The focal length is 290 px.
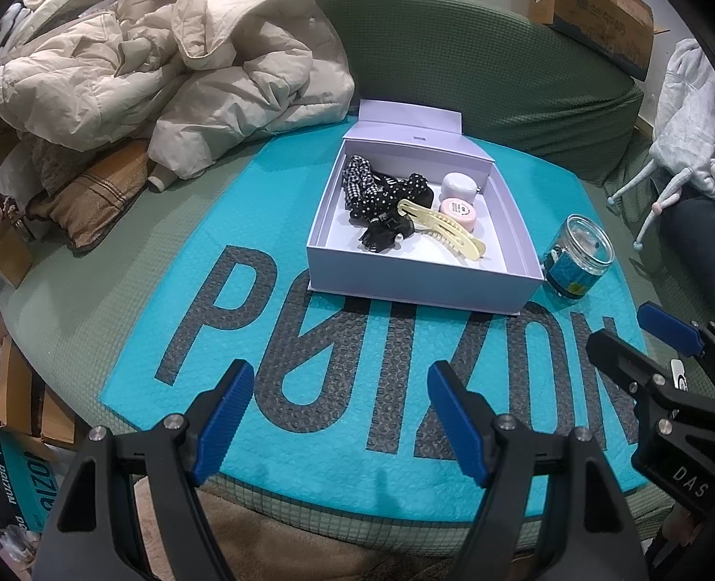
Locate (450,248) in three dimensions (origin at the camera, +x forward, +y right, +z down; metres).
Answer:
(0.323, 0.109, -0.048)

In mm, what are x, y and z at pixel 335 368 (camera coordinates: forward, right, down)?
(240, -18, 67)

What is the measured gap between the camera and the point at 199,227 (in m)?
0.334

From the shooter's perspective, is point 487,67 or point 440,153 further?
point 487,67

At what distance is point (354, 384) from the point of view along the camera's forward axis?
0.764 feet

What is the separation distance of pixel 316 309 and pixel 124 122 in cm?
47.0

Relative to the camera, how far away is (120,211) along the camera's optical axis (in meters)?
0.357

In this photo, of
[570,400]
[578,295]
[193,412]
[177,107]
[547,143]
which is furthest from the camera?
[547,143]

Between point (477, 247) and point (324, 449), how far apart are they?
10.30 inches

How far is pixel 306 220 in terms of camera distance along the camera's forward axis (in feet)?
1.128

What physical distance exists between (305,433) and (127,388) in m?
0.184

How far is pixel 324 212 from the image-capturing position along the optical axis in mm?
292

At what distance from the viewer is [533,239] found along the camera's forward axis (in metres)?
0.349

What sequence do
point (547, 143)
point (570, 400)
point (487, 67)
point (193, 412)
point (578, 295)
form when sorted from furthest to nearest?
point (547, 143) → point (487, 67) → point (578, 295) → point (570, 400) → point (193, 412)

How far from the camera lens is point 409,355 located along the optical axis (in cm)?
25.1

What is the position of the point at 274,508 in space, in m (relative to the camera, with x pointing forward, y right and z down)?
(0.176, -0.064, 0.176)

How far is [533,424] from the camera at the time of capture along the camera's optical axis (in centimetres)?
20.8

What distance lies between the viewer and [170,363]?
22.4 centimetres

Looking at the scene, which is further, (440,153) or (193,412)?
(440,153)

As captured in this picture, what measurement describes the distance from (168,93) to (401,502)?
651mm

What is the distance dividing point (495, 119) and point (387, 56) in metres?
0.273

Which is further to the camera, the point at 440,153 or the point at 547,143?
the point at 547,143

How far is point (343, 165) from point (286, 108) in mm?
235
